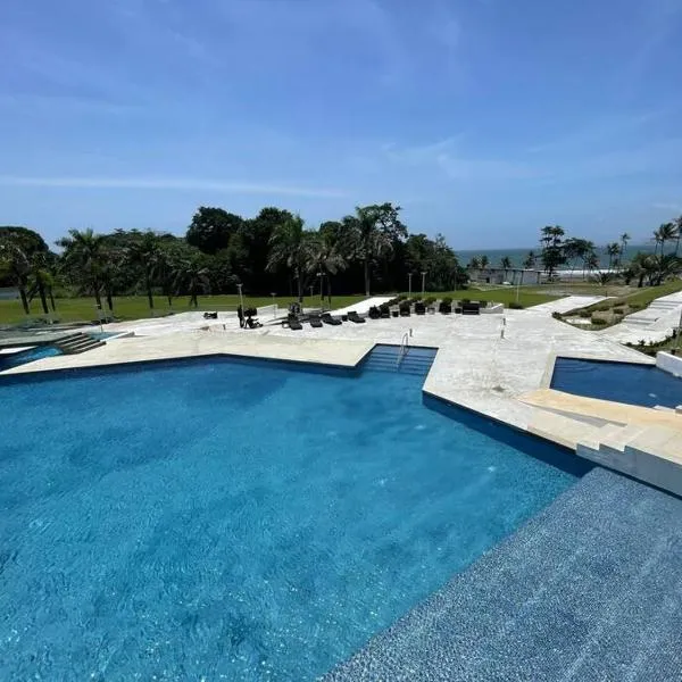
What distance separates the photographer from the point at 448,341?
18.9 m

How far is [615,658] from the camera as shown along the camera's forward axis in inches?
191

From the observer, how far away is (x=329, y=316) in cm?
2473

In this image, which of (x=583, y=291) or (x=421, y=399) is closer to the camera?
(x=421, y=399)

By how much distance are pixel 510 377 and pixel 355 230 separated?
22.4 metres

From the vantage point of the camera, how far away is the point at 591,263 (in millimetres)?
71062

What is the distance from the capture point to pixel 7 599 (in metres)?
6.37

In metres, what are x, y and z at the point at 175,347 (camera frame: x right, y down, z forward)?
(-7.60, 0.29, 18.94)

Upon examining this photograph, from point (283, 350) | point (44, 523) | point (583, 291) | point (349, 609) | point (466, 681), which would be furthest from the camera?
point (583, 291)

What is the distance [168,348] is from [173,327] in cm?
580

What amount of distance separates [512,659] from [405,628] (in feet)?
4.23

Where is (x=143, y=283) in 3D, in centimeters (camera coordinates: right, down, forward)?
(-1786, -520, 3734)

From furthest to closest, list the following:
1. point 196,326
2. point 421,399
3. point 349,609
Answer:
point 196,326 → point 421,399 → point 349,609

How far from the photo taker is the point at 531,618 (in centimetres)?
538

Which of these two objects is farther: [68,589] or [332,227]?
[332,227]

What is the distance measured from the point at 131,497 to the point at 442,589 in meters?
6.72

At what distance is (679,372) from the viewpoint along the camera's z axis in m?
13.9

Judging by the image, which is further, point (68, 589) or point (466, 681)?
point (68, 589)

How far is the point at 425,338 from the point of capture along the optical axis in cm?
1962

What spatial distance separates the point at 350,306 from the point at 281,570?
82.3ft

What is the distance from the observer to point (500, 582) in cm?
599

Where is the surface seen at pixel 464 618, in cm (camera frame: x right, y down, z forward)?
(163, 366, 543)

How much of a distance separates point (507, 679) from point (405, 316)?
73.3 ft
